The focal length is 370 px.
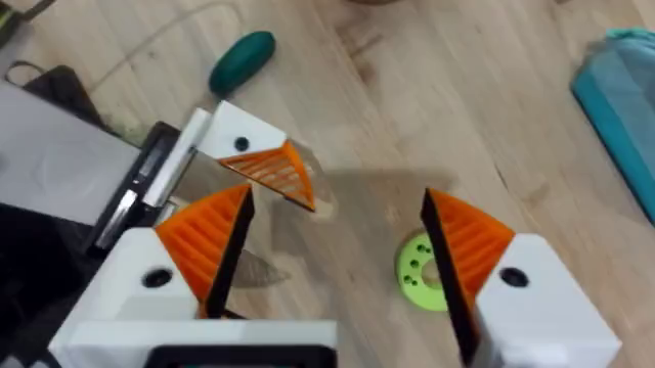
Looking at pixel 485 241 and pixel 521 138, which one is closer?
pixel 485 241

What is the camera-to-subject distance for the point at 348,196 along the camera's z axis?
1.394ft

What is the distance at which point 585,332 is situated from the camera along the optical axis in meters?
0.10

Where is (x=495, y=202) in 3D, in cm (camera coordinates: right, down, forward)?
(18.6, 2.8, 42.6)

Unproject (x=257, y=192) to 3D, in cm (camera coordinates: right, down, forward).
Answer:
(-8.4, 1.6, 42.4)

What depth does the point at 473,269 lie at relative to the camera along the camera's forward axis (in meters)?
0.12

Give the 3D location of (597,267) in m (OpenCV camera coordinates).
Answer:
(0.303, 0.102, 0.427)

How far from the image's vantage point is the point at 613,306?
428 millimetres

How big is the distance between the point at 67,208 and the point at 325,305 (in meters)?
0.29

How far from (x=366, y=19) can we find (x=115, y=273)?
0.39 m

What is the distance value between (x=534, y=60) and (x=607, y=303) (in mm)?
290

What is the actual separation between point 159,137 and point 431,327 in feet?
1.16

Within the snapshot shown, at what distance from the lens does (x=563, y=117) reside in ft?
1.39

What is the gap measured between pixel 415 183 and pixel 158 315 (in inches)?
13.96

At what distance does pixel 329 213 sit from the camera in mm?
425

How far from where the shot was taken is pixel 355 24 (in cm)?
42.2

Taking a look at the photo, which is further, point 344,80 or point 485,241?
point 344,80

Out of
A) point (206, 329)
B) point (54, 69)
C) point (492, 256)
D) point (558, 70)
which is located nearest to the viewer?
point (206, 329)

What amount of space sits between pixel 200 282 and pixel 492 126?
0.39 meters

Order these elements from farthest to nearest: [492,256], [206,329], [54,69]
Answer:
[54,69] > [492,256] > [206,329]

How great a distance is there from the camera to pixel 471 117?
0.42 metres

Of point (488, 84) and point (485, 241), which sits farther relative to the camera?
point (488, 84)

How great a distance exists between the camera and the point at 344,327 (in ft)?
1.40
